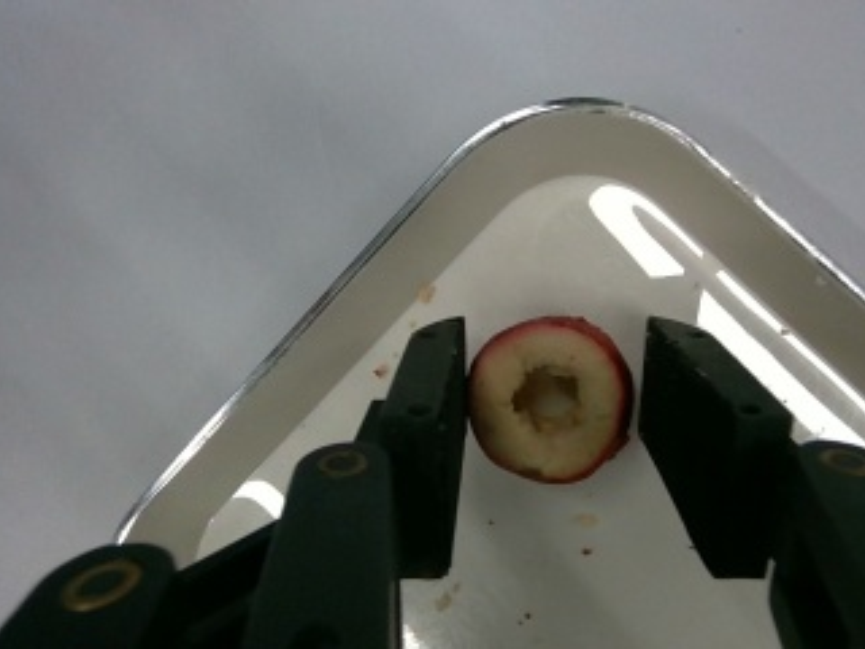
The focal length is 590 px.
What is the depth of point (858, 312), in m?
0.094
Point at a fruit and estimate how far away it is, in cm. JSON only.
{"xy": [550, 379], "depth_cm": 9.5}
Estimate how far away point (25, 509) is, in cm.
14.3
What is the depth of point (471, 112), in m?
0.125
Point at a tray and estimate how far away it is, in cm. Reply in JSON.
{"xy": [582, 217], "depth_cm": 11.8}
